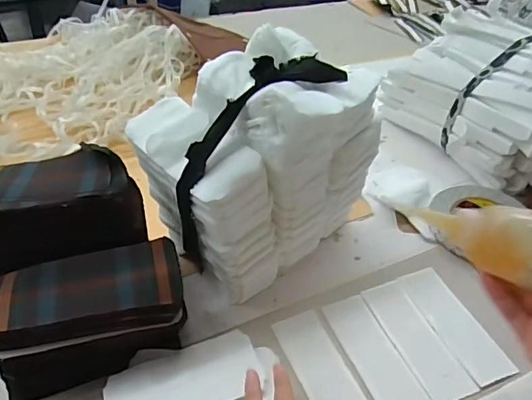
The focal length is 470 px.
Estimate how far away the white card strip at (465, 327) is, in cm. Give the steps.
Edge pixels: (409, 273), (499, 380)
Actual size ≈ 15.6 cm
Apparent size = √((499 - 409)² + (380 - 273)²) = 140 px
Depth = focal length × actual size / apparent size = 470 × 15.6 / 140 = 52.4 cm
